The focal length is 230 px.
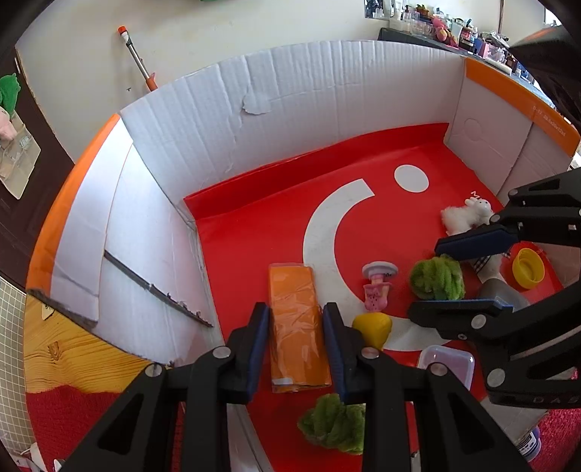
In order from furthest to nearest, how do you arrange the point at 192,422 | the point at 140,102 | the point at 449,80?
the point at 449,80 > the point at 140,102 > the point at 192,422

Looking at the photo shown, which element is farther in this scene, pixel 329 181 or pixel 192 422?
pixel 329 181

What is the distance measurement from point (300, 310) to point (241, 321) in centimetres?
3.9

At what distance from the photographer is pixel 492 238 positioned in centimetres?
9.1

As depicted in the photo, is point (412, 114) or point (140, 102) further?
point (412, 114)

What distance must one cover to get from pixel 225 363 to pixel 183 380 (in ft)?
0.05

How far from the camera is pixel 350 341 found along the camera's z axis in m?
0.08

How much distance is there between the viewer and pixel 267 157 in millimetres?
155

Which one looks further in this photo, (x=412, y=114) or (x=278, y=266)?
(x=412, y=114)

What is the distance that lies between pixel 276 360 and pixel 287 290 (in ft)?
0.12

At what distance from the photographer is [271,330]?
0.342ft

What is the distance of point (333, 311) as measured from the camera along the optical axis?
0.10 metres

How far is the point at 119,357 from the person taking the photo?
0.403 ft

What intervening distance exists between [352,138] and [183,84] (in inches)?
4.99

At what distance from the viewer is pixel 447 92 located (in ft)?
0.48

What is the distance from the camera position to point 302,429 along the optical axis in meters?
0.07

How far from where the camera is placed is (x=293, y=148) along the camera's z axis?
6.19 inches

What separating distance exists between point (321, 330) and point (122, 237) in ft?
0.32

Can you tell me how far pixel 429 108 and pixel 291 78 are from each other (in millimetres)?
132

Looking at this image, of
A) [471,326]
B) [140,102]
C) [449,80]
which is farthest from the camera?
[449,80]

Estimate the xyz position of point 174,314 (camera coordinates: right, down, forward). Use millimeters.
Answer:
(-55, 36, 95)

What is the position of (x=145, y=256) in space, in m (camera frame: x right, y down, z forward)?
(-0.062, 0.008, 0.086)

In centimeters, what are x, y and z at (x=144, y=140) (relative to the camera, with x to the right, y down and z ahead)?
(-8.4, -5.6, 10.7)
